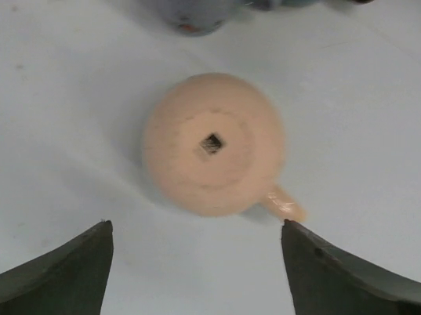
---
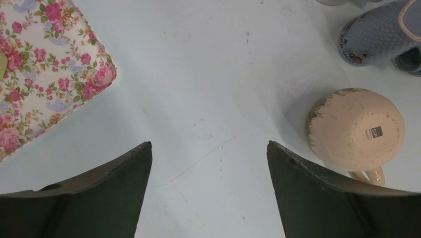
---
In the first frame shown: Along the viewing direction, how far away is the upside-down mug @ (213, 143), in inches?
8 inches
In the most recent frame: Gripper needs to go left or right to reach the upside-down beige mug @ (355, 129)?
Right
